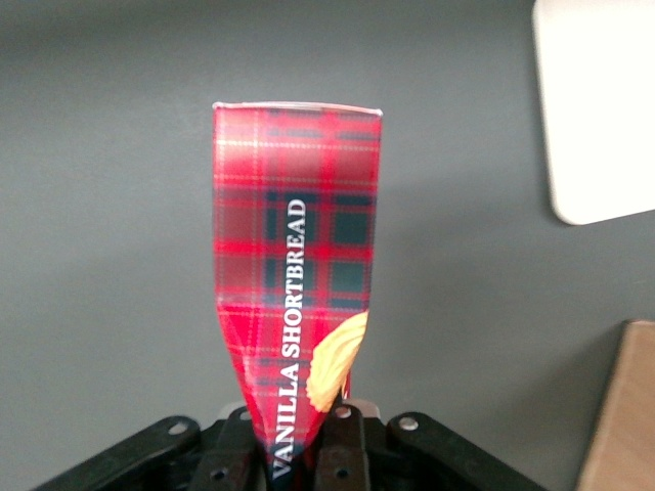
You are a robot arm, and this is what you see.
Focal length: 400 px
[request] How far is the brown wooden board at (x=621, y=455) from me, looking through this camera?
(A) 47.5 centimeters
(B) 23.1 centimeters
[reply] (A)
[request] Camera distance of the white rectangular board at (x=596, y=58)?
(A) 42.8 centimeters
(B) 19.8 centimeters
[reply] (A)
